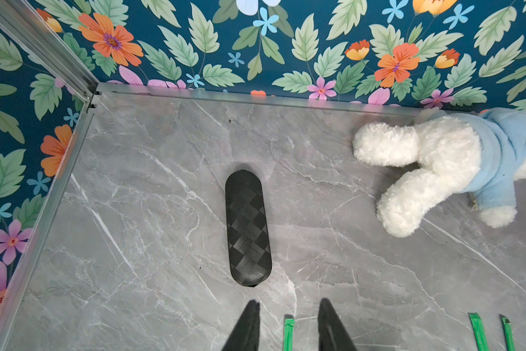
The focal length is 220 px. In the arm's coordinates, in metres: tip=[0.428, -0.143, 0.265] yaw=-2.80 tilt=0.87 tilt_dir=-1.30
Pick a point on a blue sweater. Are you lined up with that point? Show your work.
Blue sweater: pixel (505, 128)
Spot straight below the gripper: (278, 292)
Gap right in the image ≈ 0.318 m
Gap up in the image ≈ 0.205 m
Image right, in the arm's axes = (cos(yaw), sin(yaw)) = (cos(-2.80), sin(-2.80)) = (-0.942, -0.335)
Image up, in the arm's axes = (-sin(yaw), cos(yaw)) = (0.335, -0.942)
Move = gap right × image right + gap up × image up = 0.318 × (-0.942, -0.335) + 0.205 × (0.335, -0.942) = (-0.231, -0.300) m
New position = tip + move = (0.428, -0.143) + (-0.231, -0.300) = (0.197, -0.443) m
Length of the move = √((-0.231)² + (-0.300)²) = 0.379 m
Lined up (within 0.02 m)? 0.379 ≥ 0.02, so no
